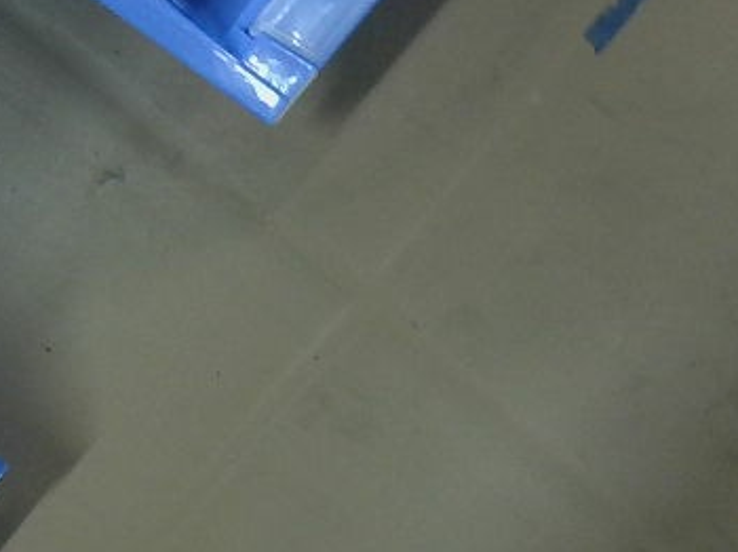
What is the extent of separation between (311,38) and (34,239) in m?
0.157

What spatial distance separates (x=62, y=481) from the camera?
1.409 feet

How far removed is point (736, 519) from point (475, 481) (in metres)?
0.115

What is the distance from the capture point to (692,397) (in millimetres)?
430

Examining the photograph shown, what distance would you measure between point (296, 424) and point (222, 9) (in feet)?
0.596

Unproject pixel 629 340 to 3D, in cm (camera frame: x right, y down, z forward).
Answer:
(10.9, 2.7, 42.3)

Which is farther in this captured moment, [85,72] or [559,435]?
[559,435]

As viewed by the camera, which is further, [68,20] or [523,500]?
[523,500]

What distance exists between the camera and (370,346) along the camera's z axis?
1.378 feet

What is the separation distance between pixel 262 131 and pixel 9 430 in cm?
17.6

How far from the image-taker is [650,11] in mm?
393

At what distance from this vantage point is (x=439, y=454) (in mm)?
432

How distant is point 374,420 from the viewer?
0.428 metres

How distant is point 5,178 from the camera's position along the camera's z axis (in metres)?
0.398

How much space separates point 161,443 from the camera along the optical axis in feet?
1.400

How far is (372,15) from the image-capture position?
389 millimetres

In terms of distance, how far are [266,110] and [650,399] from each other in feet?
0.697

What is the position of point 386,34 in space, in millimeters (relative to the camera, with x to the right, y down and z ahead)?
(7, -96, 391)

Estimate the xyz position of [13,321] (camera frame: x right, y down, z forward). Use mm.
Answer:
(-154, 20, 412)

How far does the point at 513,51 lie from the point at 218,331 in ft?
0.548
